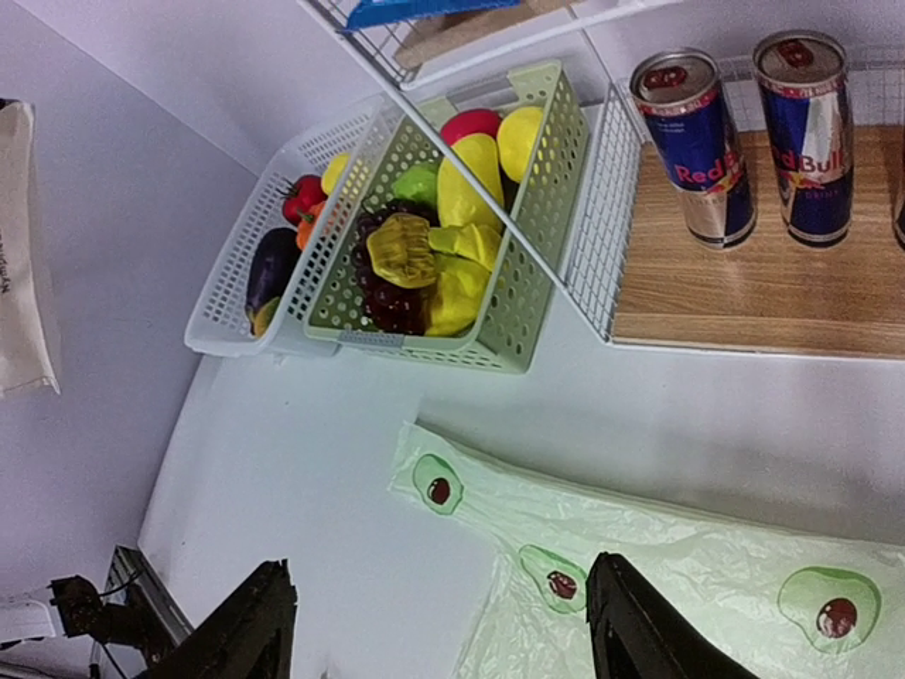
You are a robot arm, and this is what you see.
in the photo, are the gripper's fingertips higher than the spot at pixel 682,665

yes

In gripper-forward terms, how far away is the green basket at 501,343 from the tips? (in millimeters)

245

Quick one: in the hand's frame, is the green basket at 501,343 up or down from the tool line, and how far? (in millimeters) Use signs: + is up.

-65

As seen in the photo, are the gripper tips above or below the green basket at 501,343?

below

